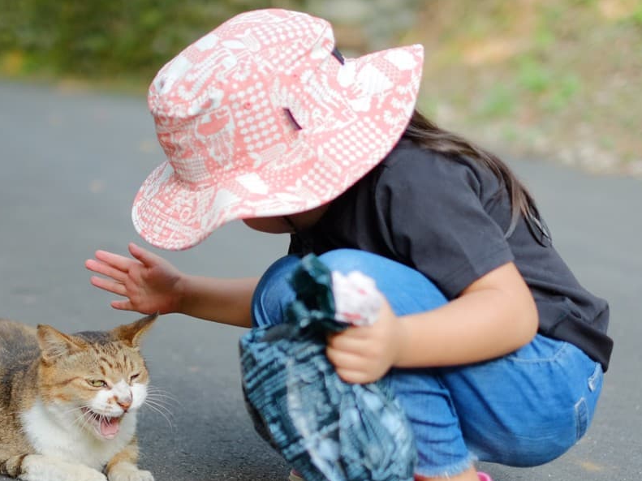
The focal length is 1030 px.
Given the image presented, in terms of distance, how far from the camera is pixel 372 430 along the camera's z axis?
214 centimetres

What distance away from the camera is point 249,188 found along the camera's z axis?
225 centimetres

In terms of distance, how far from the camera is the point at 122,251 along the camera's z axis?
5.49 metres

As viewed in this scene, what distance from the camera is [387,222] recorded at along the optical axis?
7.50 ft

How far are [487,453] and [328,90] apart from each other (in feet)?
3.08

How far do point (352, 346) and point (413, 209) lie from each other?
0.35 meters

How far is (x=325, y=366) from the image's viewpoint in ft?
6.96

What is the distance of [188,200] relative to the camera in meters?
2.39

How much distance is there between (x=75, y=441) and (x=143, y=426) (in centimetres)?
46

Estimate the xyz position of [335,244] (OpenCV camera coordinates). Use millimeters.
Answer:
(35, 10, 2491)

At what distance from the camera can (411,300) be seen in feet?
7.29

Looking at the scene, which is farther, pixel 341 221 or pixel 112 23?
pixel 112 23

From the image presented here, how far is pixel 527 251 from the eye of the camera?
242 centimetres

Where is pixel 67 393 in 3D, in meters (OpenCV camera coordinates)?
(-0.68, 0.41, 2.70)

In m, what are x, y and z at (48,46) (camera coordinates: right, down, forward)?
(-4.23, -3.01, 15.84)

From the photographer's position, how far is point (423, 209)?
7.22 feet

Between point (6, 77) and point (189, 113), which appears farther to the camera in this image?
point (6, 77)

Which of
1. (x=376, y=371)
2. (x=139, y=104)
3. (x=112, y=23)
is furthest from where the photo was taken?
(x=112, y=23)

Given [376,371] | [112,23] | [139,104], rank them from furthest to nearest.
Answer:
[112,23], [139,104], [376,371]

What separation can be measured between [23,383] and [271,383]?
1001 millimetres

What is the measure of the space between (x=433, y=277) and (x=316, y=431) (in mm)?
413

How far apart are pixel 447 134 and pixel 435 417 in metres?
0.66

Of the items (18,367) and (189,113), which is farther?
(18,367)
